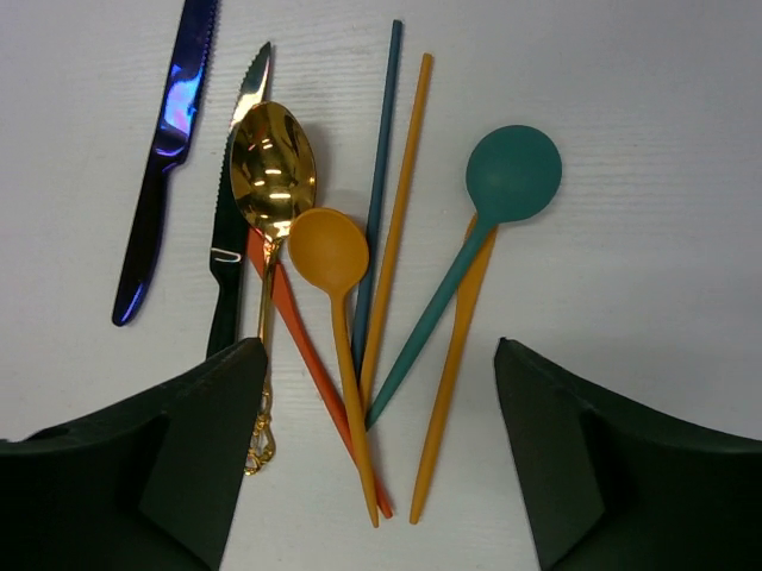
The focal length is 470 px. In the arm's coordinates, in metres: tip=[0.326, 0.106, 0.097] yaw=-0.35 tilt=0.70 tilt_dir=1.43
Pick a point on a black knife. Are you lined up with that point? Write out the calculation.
Black knife: at (231, 228)
Where the gripper would land if lowered vertically: (411, 293)
Gap right in the image ≈ -0.093 m
Gap up in the image ≈ 0.033 m
Image right, in the arm's axes = (cos(yaw), sin(yaw)) = (cos(-0.35), sin(-0.35)) = (0.939, -0.343)
Image up, in the arm's axes = (-sin(yaw), cos(yaw)) = (0.343, 0.939)
Move = gap right × image right + gap up × image up = -0.093 × (0.939, -0.343) + 0.033 × (0.343, 0.939) = (-0.076, 0.063) m
Goal = tip + move = (0.326, 0.106) + (-0.076, 0.063) = (0.250, 0.169) m
Distance to move = √((-0.076)² + 0.063²) = 0.099 m
Lined up (within 0.02 m)? 0.099 ≥ 0.02, so no
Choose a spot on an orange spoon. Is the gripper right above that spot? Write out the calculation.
Orange spoon: at (283, 300)
Where the gripper would land if lowered vertically: (411, 293)
Gap right in the image ≈ -0.067 m
Gap up in the image ≈ -0.004 m
Image right, in the arm's axes = (cos(yaw), sin(yaw)) = (cos(-0.35), sin(-0.35)) = (0.939, -0.343)
Image up, in the arm's axes = (-sin(yaw), cos(yaw)) = (0.343, 0.939)
Move = gap right × image right + gap up × image up = -0.067 × (0.939, -0.343) + (-0.004) × (0.343, 0.939) = (-0.064, 0.019) m
Goal = tip + move = (0.326, 0.106) + (-0.064, 0.019) = (0.262, 0.125) m
Distance to move = √((-0.064)² + 0.019²) = 0.067 m
Lined up (within 0.02 m)? 0.067 ≥ 0.02, so no
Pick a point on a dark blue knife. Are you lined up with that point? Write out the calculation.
Dark blue knife: at (186, 74)
Where the gripper would land if lowered vertically: (411, 293)
Gap right in the image ≈ -0.112 m
Gap up in the image ≈ 0.110 m
Image right, in the arm's axes = (cos(yaw), sin(yaw)) = (cos(-0.35), sin(-0.35)) = (0.939, -0.343)
Image up, in the arm's axes = (-sin(yaw), cos(yaw)) = (0.343, 0.939)
Move = gap right × image right + gap up × image up = -0.112 × (0.939, -0.343) + 0.110 × (0.343, 0.939) = (-0.067, 0.142) m
Goal = tip + move = (0.326, 0.106) + (-0.067, 0.142) = (0.259, 0.248) m
Distance to move = √((-0.067)² + 0.142²) = 0.157 m
Lined up (within 0.02 m)? 0.157 ≥ 0.02, so no
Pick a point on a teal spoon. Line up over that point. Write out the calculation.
Teal spoon: at (514, 163)
Where the gripper would land if lowered vertically: (411, 293)
Gap right in the image ≈ 0.048 m
Gap up in the image ≈ 0.062 m
Image right, in the arm's axes = (cos(yaw), sin(yaw)) = (cos(-0.35), sin(-0.35)) = (0.939, -0.343)
Image up, in the arm's axes = (-sin(yaw), cos(yaw)) = (0.343, 0.939)
Move = gap right × image right + gap up × image up = 0.048 × (0.939, -0.343) + 0.062 × (0.343, 0.939) = (0.066, 0.042) m
Goal = tip + move = (0.326, 0.106) + (0.066, 0.042) = (0.392, 0.148) m
Distance to move = √(0.066² + 0.042²) = 0.078 m
Lined up before the move (within 0.02 m)? 0.078 ≥ 0.02, so no
